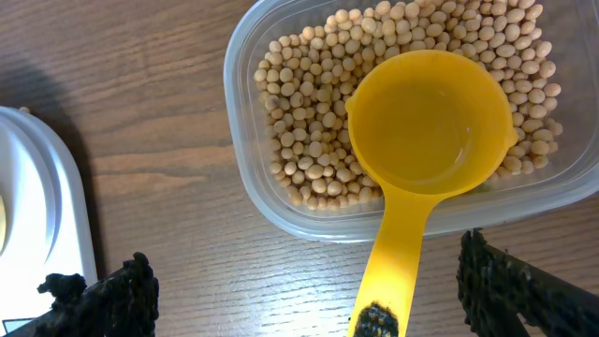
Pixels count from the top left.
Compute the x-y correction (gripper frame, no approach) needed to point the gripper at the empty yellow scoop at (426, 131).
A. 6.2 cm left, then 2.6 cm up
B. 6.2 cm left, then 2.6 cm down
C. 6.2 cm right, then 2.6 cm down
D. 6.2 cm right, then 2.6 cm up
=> D. 6.2 cm right, then 2.6 cm up
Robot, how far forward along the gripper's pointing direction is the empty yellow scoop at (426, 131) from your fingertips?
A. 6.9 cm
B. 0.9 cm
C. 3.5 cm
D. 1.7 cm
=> A. 6.9 cm
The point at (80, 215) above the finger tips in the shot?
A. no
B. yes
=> B. yes
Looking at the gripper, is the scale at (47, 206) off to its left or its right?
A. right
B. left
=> B. left
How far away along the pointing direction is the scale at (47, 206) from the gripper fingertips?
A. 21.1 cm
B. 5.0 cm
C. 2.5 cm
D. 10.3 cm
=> D. 10.3 cm
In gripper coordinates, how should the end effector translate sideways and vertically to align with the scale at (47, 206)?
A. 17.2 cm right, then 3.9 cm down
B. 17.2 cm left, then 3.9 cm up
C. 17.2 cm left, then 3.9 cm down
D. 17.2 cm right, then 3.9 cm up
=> C. 17.2 cm left, then 3.9 cm down
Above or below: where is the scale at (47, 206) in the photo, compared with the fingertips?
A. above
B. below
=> A. above
